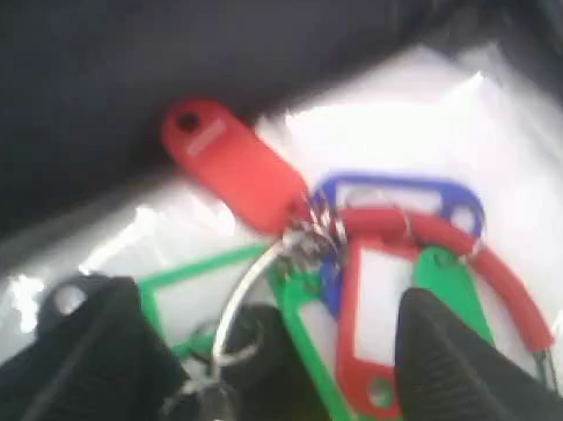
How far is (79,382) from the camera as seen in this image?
86 mm

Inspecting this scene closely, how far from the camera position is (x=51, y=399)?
7.5 centimetres

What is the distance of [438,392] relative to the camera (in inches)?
3.87

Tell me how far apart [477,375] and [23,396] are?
0.063m

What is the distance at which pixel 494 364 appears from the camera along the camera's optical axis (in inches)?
3.53

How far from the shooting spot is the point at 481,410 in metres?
0.082

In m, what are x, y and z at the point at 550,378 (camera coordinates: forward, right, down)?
(0.159, 0.072, 0.045)

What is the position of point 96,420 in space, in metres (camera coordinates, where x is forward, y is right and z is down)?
(0.095, -0.030, 0.034)

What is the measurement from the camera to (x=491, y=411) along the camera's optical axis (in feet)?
0.259

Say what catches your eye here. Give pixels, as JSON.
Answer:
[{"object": "red tag", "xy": [227, 164]}, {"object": "clear-wrapped white packet", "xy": [505, 153]}, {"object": "key tags", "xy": [366, 315]}]

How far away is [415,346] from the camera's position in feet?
0.356

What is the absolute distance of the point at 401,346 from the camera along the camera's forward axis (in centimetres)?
11.8
